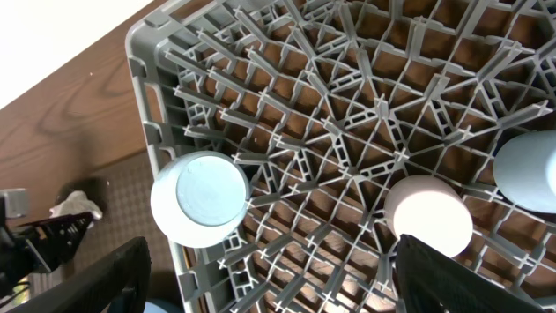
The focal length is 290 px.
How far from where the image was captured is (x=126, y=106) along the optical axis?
504 millimetres

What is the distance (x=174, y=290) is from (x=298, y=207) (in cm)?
24.5

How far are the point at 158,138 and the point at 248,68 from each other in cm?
15.6

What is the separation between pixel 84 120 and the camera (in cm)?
54.4

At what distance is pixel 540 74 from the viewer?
0.278m

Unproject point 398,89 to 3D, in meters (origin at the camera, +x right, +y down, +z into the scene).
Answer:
(0.139, -0.077, 0.328)

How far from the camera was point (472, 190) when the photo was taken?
293 mm

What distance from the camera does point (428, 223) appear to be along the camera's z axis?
228 millimetres

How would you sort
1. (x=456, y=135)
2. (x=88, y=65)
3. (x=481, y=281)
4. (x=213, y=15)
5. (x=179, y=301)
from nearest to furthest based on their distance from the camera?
(x=481, y=281)
(x=456, y=135)
(x=213, y=15)
(x=179, y=301)
(x=88, y=65)

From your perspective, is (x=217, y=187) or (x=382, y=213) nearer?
(x=217, y=187)

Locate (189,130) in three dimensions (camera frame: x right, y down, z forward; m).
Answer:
(-0.118, -0.035, 0.378)

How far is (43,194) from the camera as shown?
0.577 m

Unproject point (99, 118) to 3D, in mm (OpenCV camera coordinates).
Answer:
(-334, -71, 528)

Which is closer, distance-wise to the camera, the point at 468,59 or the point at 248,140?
the point at 468,59

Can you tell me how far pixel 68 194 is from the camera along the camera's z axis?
0.545 metres

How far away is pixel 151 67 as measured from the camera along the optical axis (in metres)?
0.397

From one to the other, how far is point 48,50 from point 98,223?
339mm

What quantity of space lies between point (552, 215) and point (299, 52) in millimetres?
323

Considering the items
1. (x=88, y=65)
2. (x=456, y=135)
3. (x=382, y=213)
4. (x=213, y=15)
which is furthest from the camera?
(x=88, y=65)

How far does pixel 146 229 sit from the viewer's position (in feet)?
1.535

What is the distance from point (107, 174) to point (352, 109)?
0.437 metres

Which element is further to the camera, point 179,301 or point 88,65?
point 88,65

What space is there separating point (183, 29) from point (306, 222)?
0.314 metres
